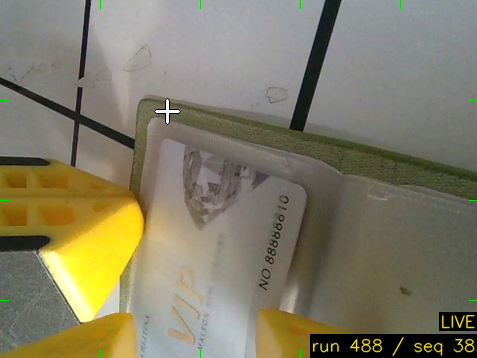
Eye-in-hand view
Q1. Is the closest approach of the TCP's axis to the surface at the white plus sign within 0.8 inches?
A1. No

